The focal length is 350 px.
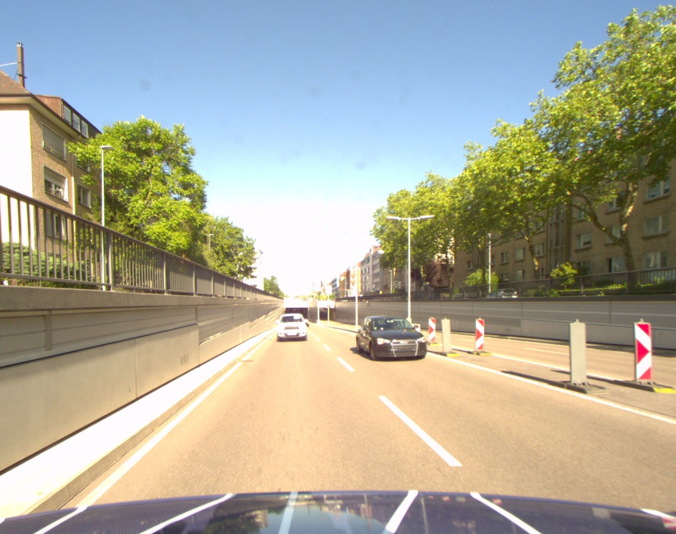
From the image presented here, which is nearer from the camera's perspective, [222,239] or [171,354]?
[171,354]

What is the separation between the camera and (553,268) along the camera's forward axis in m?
41.2

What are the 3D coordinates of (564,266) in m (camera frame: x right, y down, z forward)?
(21.20, 0.26, 37.01)

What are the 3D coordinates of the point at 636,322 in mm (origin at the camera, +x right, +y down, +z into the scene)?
(12096, 2419, 16003)

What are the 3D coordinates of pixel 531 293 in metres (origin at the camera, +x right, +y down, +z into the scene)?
(17.23, 2.65, 34.41)

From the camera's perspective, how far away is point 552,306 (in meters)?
20.8

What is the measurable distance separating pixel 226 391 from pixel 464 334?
2468cm

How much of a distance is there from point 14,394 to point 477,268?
59448 millimetres

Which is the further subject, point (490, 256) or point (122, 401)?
point (490, 256)

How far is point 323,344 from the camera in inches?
751

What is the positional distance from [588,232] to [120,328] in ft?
138

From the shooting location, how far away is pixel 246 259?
53.0 m

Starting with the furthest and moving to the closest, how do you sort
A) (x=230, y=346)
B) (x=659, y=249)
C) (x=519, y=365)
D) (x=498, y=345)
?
(x=659, y=249)
(x=498, y=345)
(x=230, y=346)
(x=519, y=365)

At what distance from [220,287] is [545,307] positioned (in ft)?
59.0

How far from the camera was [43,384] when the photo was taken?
3.21m

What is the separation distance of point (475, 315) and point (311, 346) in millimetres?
15921

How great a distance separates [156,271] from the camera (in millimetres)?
7163

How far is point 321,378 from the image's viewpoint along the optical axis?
8.93 meters

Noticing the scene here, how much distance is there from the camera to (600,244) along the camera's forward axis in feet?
118

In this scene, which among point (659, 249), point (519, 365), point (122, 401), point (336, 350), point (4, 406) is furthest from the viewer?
point (659, 249)

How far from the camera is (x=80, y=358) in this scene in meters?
3.94

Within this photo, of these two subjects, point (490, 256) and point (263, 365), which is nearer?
point (263, 365)

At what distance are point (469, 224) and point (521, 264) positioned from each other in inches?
661
